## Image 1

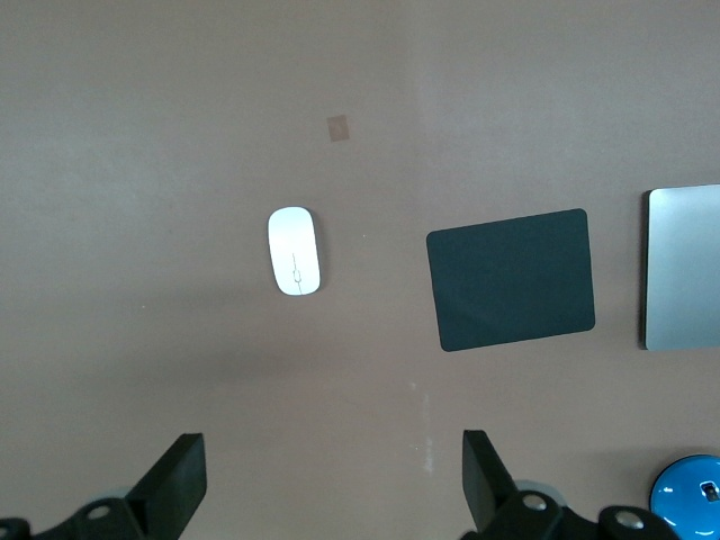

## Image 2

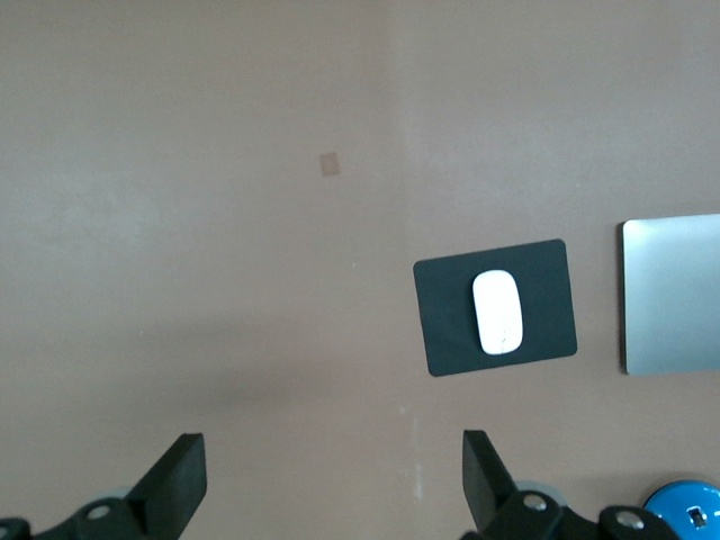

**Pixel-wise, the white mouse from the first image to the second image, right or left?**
right

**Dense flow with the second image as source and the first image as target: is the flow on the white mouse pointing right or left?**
left

